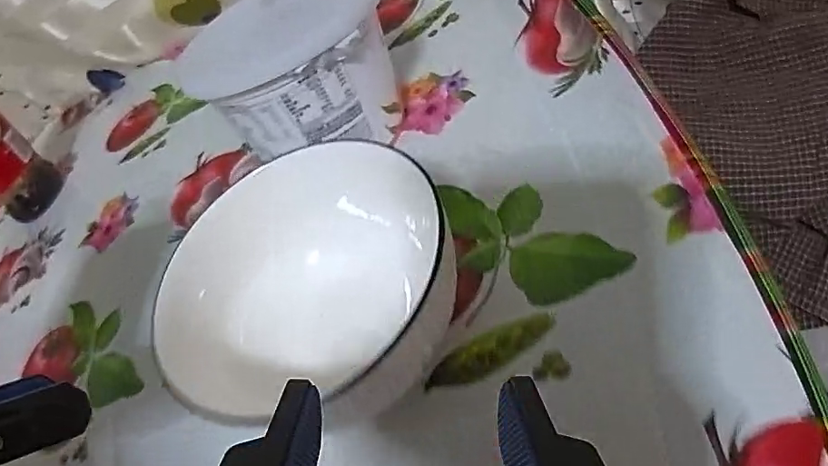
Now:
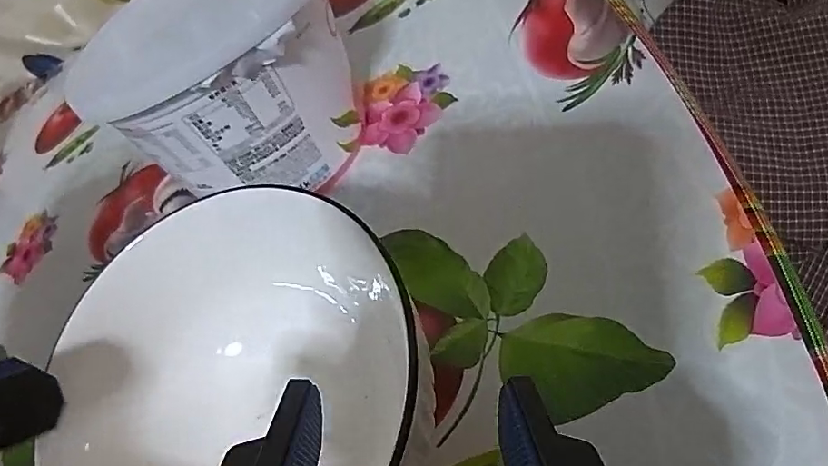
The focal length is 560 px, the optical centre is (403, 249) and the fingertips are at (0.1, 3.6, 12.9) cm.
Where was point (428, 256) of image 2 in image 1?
[455, 201]
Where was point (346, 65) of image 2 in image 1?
[391, 68]
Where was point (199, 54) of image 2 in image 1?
[293, 47]
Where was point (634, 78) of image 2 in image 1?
[602, 69]
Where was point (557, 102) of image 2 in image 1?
[549, 91]
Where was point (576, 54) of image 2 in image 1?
[562, 55]
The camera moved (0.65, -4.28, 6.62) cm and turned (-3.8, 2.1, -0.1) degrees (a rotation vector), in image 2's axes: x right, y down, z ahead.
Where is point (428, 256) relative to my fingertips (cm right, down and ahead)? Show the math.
In image 1: (455, 201)
Lens distortion: small
Without the rotation = (455, 201) rotated by (3.8, -2.1, 0.1) degrees = (435, 164)
Parallax in y = 164 − 256 = -92 px
Pixels from centre = 164 − 249 = -85 px
Depth = (focal length × move down − pixels from centre × move ahead) ÷ parallax = (560 × (-4.28) − (-85) × 6.62) ÷ (-92) = (-2396.8 − (-562.7)) ÷ (-92) = -1834.1 ÷ (-92) = 19.9 cm
Right of the camera = (x − centre x) × depth ÷ focal length = (428 − 403) × 19.9 ÷ 560 = 0.9 cm
Down from the camera = (y − centre y) × depth ÷ focal length = (256 − 249) × 19.9 ÷ 560 = 0.2 cm
From the fingertips = (right, down, depth) − fingertips = (0.9, 0.2, 19.9) − (0.1, 3.6, 12.9) = (0.8, -3.4, 7.0) cm
Is that point where the fingertips would close? no
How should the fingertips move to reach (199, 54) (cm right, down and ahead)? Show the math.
In image 1: (293, 47)
Lens distortion: too large to triangulate
Depth ≈ 16.1 cm
Right of the camera ≈ -6.5 cm
Down from the camera ≈ -6.2 cm
From the fingertips = (right, down, depth) − fingertips = (-6.5, -6.2, 16.1) − (0.1, 3.6, 12.9) = (-6.6, -9.8, 3.2) cm
Is that point where the fingertips would close? no
